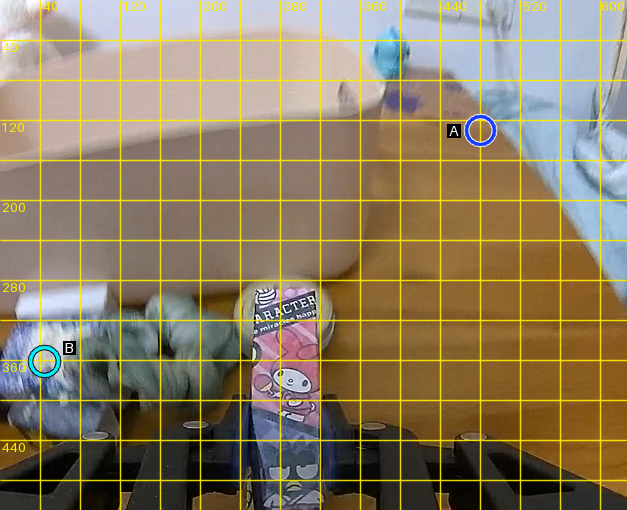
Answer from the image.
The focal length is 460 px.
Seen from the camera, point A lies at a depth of 483 mm.
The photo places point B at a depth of 209 mm.
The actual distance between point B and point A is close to 473 mm.
